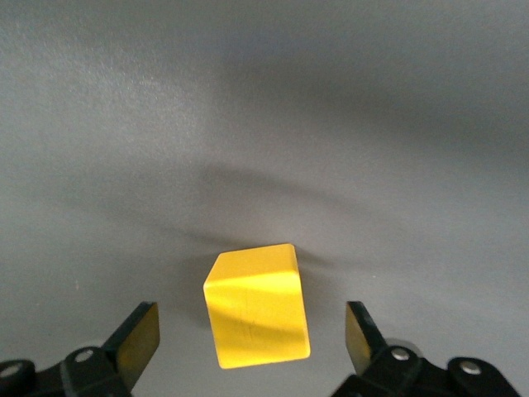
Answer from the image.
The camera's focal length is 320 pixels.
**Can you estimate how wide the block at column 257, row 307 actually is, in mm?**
The estimated width of the block at column 257, row 307 is 47 millimetres.

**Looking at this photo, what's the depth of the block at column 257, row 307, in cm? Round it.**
The depth of the block at column 257, row 307 is 16 centimetres.

